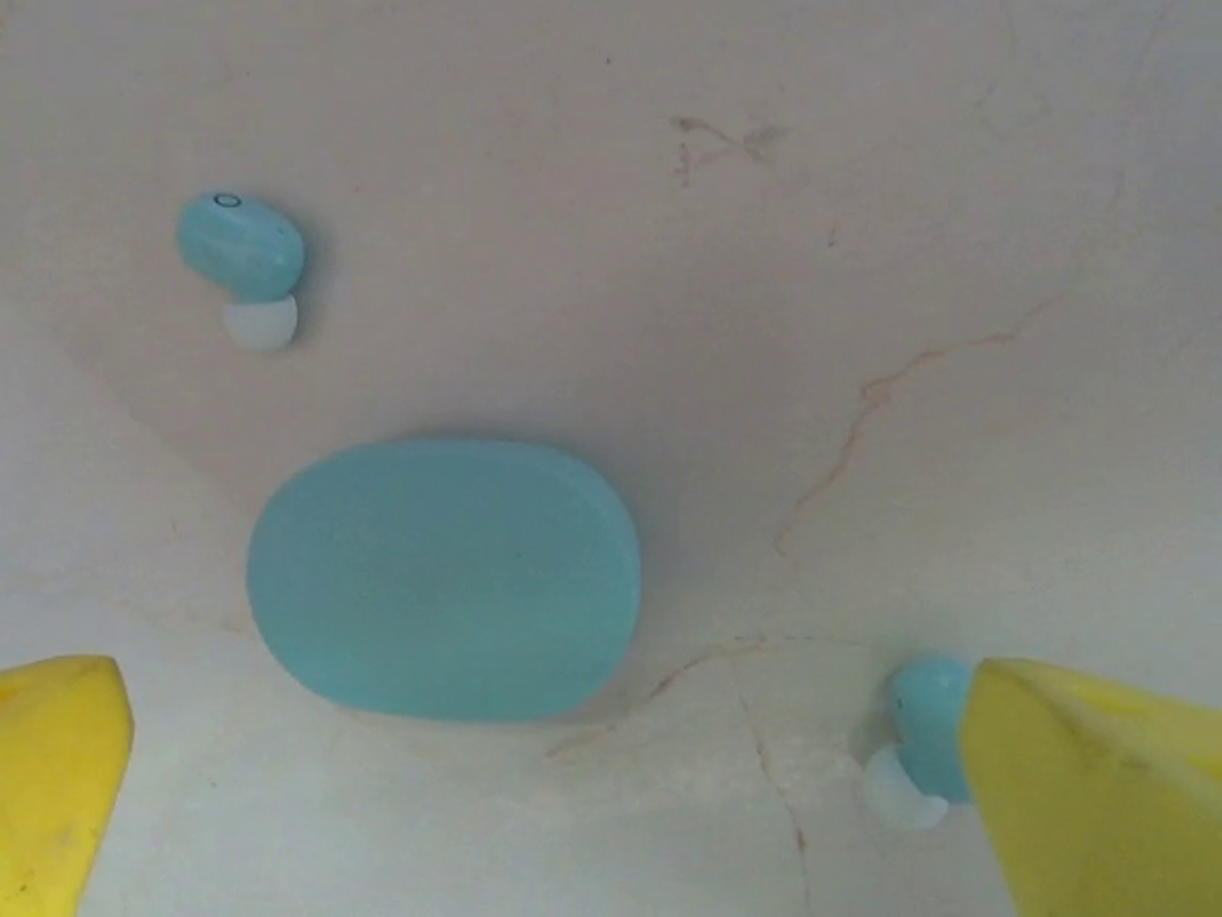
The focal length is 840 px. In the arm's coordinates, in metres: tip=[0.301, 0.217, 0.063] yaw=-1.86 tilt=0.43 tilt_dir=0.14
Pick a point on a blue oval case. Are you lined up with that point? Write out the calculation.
Blue oval case: at (441, 576)
Going straight down, the gripper lands at: (577, 632)
Error right in the picture ≈ -0.020 m
Error up in the picture ≈ 0.007 m
Picture right, in the arm's axes = (cos(yaw), sin(yaw)) = (cos(-1.86), sin(-1.86)) = (-0.285, -0.958)
Picture up, in the arm's axes = (-sin(yaw), cos(yaw)) = (0.958, -0.285)
Move = error right × picture right + error up × picture up = -0.020 × (-0.285, -0.958) + 0.007 × (0.958, -0.285) = (0.012, 0.017) m
Target = tip + move = (0.301, 0.217) + (0.012, 0.017) = (0.313, 0.234) m
Distance to move = √(0.012² + 0.017²) = 0.021 m
Lined up (within 0.02 m)? 0.021 ≥ 0.02, so no
